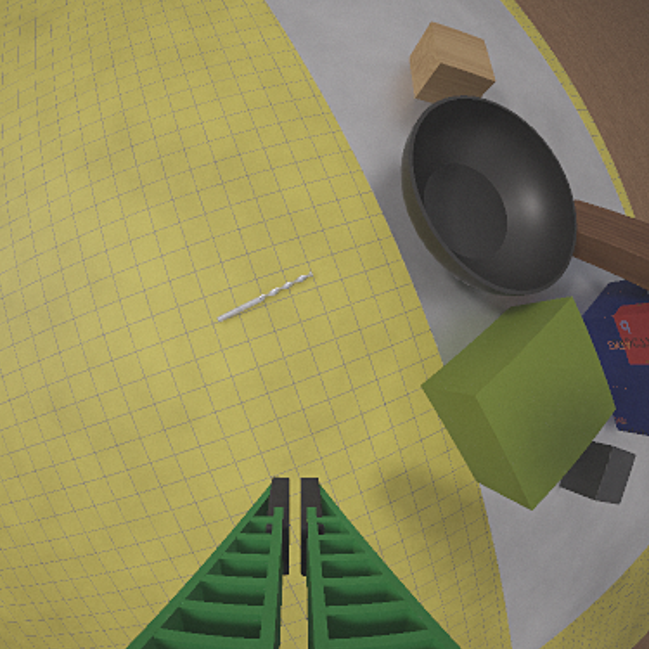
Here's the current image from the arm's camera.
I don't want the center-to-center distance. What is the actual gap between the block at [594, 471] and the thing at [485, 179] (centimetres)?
roughly 12 centimetres

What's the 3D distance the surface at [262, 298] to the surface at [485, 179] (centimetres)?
roughly 16 centimetres

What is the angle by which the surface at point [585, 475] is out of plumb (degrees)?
roughly 0°

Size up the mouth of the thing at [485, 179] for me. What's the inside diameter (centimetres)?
roughly 11 centimetres

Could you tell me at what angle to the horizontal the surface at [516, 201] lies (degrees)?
roughly 37°

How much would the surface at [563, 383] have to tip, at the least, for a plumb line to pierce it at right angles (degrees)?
roughly 0°

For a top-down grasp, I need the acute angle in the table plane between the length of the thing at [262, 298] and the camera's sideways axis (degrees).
roughly 27°

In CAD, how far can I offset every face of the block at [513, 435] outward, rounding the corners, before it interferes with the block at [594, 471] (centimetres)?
roughly 4 centimetres

